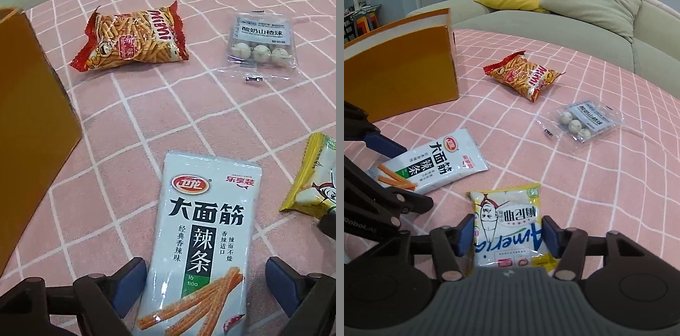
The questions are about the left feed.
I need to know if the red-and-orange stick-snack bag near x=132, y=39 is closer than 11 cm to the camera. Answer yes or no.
no
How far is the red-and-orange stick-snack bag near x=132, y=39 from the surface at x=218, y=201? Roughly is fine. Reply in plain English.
16 cm or so.
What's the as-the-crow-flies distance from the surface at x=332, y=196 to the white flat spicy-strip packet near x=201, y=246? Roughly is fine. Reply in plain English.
They're about 8 cm apart.
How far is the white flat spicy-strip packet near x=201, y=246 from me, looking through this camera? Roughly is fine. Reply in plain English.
Approximately 15 cm.
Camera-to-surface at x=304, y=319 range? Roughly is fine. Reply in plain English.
The depth is 6 cm.
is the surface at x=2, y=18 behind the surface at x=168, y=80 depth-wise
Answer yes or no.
no
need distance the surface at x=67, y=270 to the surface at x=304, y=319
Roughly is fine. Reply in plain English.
It's about 15 cm.
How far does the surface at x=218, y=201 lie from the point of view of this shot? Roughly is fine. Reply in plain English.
The surface at x=218, y=201 sits about 17 cm away.
